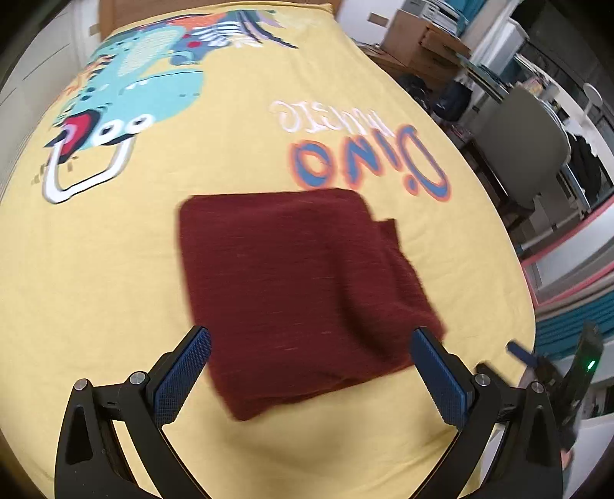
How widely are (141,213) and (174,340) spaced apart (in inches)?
6.68

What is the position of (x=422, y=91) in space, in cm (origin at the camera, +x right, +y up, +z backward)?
(77.1, 115.3, -120.4)

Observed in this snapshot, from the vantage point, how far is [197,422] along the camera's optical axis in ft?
0.58

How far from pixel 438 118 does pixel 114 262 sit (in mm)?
2146

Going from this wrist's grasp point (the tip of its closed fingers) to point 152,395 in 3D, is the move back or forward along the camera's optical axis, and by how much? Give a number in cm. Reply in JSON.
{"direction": "back", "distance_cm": 7.4}

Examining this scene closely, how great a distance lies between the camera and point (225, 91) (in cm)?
39.6

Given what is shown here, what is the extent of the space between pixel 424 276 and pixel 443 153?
367mm

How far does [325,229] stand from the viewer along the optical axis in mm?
223

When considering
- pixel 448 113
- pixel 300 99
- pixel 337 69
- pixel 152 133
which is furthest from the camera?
pixel 448 113

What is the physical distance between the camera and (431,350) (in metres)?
0.09

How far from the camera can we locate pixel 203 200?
23.9cm

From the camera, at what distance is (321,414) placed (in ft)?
0.71

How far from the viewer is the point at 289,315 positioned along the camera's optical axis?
0.20 metres

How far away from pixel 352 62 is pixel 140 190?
0.83 metres

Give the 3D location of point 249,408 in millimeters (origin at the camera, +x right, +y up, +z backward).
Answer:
(-55, -134, -178)

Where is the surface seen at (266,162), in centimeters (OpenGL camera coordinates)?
(-6.5, 14.1, -32.4)

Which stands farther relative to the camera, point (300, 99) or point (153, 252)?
point (300, 99)

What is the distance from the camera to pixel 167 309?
21.8 centimetres

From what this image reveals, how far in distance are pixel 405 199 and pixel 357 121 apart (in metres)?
0.22

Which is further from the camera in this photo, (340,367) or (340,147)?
(340,147)

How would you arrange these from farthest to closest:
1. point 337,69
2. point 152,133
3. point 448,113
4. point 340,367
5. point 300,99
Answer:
point 448,113, point 337,69, point 300,99, point 152,133, point 340,367

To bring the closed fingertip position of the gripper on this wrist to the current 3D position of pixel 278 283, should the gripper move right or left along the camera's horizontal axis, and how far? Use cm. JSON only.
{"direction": "left", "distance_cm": 2.8}

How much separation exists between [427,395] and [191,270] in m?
0.32

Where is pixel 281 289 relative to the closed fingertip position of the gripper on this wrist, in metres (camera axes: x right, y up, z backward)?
(-0.025, 0.008, -0.071)

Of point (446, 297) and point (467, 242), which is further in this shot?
point (467, 242)

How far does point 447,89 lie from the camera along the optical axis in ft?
3.65

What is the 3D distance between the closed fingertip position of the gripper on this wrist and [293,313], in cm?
6.8
